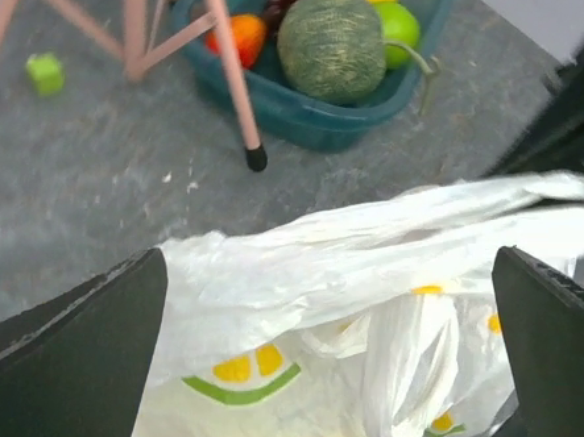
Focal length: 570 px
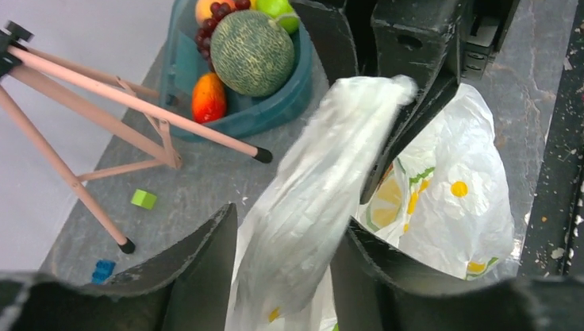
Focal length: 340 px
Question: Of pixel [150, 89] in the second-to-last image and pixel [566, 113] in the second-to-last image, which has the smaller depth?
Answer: Weighing pixel [150, 89] in the second-to-last image against pixel [566, 113] in the second-to-last image for camera distance, the nearer is pixel [566, 113] in the second-to-last image.

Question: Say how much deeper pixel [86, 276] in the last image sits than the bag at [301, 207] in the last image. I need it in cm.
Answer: The depth of pixel [86, 276] in the last image minus the depth of the bag at [301, 207] in the last image comes out to 45.2 centimeters.

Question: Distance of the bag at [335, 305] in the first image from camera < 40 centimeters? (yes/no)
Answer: yes

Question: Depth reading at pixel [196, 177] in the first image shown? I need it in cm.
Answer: Relative to the camera, pixel [196, 177] in the first image shown sits at a depth of 54.6 centimeters.

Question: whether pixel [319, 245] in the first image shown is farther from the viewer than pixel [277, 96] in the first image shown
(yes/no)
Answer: no

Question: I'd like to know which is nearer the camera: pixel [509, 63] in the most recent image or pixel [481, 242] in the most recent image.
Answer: Depth-wise, of pixel [509, 63] in the most recent image and pixel [481, 242] in the most recent image, the nearer is pixel [481, 242] in the most recent image.

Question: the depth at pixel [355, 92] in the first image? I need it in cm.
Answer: Seen from the camera, pixel [355, 92] in the first image lies at a depth of 57.9 centimeters.

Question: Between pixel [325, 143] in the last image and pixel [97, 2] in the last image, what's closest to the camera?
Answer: Comparing pixel [325, 143] in the last image with pixel [97, 2] in the last image, the nearer to the camera is pixel [325, 143] in the last image.

